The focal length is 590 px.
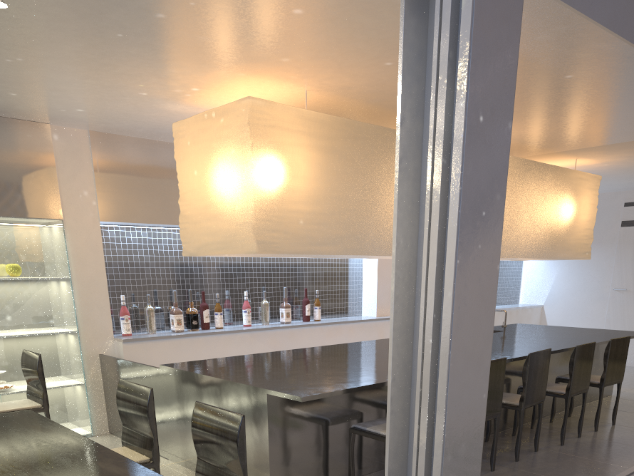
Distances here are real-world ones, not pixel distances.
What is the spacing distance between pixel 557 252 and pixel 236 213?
1.92 metres

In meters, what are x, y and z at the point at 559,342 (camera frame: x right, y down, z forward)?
(1.16, 0.46, 2.82)

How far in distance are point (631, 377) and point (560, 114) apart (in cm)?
236

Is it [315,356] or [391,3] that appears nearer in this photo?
[391,3]

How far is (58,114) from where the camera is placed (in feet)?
7.99

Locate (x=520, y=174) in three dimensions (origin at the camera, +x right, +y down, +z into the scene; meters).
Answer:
(0.91, -0.26, 2.93)

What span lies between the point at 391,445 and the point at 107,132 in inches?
77.2

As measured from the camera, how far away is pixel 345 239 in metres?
2.19

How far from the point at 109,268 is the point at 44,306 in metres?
0.40

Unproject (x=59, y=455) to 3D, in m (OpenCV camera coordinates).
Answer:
(-0.57, 0.44, 1.21)

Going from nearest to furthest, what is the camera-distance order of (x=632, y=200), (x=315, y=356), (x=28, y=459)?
(x=28, y=459) < (x=315, y=356) < (x=632, y=200)

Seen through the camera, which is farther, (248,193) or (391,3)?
(248,193)

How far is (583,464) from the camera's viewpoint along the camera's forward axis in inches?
81.4

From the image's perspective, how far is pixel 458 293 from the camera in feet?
3.82

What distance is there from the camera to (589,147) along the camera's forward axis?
3073 millimetres

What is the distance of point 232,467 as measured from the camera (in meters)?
1.21

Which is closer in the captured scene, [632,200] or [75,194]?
[75,194]

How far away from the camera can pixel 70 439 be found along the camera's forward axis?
134 centimetres

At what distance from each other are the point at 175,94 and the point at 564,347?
1.83 metres

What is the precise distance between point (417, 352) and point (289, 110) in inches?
39.4

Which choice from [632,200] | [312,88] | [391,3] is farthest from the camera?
[632,200]

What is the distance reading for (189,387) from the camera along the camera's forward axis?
2.03 m

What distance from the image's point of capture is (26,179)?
2491 millimetres
